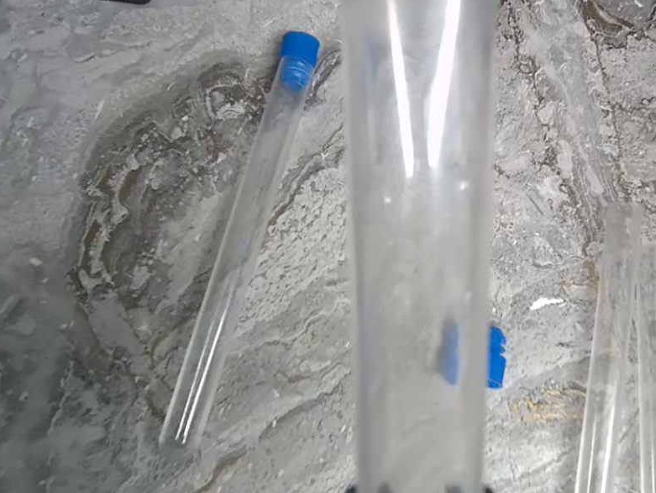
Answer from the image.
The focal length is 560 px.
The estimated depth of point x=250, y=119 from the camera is 10 in.
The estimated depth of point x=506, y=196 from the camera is 9 in.
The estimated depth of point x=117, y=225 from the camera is 9 in.
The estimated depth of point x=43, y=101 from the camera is 10 in.
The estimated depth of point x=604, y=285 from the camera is 9 in.
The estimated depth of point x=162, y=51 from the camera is 10 in.
